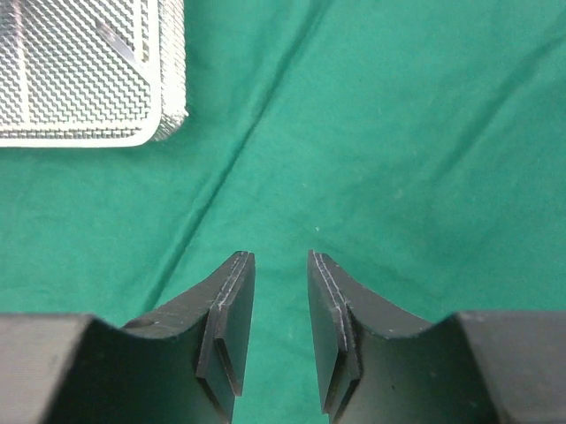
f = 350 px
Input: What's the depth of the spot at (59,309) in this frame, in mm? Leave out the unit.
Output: 358
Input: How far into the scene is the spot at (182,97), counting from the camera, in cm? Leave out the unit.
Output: 29.8
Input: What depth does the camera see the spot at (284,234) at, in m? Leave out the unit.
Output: 0.315
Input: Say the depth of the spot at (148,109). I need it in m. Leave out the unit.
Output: 0.315
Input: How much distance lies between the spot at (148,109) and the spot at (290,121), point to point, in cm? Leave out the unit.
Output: 13.1
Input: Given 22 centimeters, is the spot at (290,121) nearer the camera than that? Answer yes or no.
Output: No
